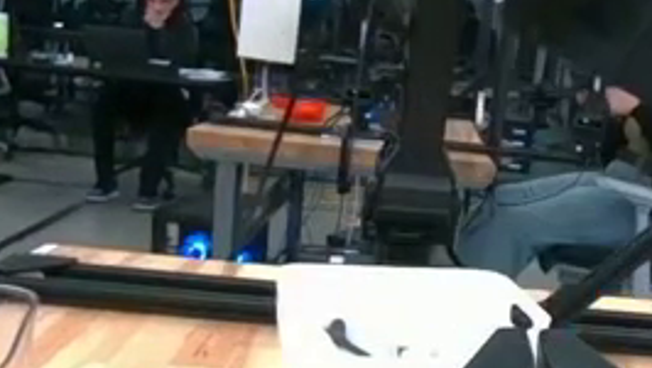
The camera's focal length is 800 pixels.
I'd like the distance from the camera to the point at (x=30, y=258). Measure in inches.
About 32.9 in

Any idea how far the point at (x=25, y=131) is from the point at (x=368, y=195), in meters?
About 3.888 m

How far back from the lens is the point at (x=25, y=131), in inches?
About 169.8 in

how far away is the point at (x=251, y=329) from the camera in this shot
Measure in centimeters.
About 73.4 cm

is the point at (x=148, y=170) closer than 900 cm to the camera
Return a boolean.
True

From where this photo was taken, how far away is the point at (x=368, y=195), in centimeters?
About 74.3 cm

